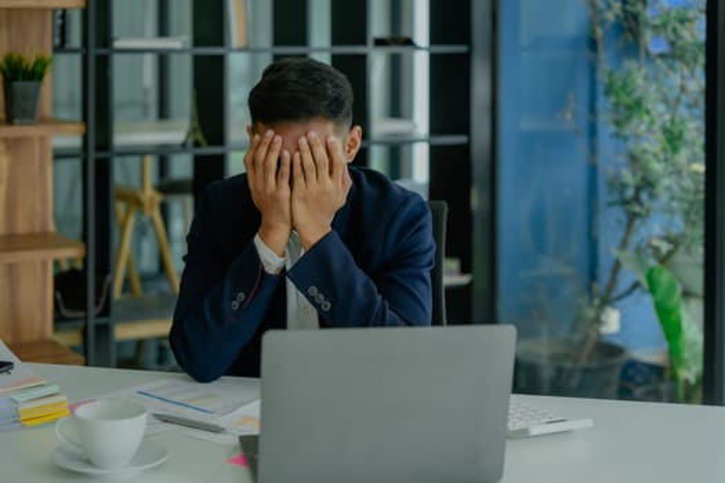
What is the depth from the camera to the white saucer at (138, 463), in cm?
280.5
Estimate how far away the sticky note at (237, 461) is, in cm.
286.8
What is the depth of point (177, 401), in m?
3.27
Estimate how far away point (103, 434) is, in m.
2.72
